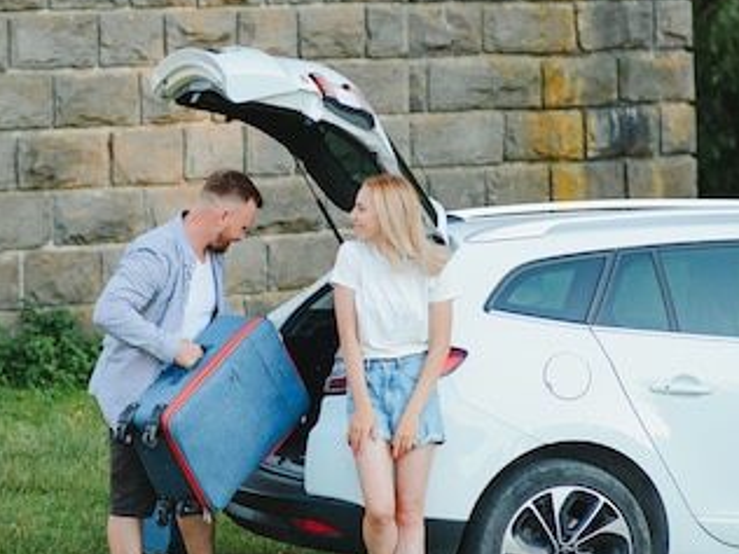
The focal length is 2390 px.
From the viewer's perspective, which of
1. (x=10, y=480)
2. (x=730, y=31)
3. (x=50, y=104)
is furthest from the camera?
(x=730, y=31)

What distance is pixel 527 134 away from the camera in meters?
15.9

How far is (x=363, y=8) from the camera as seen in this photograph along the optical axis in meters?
15.2

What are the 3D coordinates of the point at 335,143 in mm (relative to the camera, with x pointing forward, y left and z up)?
(9060, 129, 506)

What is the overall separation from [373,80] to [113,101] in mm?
1797

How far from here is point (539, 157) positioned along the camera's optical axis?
1592cm

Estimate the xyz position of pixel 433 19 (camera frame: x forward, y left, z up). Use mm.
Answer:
(15466, -415, 1662)

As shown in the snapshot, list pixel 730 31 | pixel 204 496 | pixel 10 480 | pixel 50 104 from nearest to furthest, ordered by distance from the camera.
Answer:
pixel 204 496 → pixel 10 480 → pixel 50 104 → pixel 730 31

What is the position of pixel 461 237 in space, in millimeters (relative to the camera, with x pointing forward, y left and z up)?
(8601, -332, 143)

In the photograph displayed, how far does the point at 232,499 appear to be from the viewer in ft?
28.7

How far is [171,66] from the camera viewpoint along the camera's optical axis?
8.87m

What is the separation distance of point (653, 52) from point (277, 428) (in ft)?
27.6

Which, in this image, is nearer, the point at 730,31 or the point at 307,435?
the point at 307,435

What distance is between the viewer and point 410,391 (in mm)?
8145

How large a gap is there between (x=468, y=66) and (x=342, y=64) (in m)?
0.98

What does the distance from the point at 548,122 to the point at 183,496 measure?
7875mm

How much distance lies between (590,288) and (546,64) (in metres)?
7.50

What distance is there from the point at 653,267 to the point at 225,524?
2927mm

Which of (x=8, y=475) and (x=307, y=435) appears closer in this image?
(x=307, y=435)

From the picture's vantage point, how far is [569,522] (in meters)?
8.37

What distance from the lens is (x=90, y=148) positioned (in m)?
14.3

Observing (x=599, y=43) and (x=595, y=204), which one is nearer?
(x=595, y=204)

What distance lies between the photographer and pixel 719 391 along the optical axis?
845cm
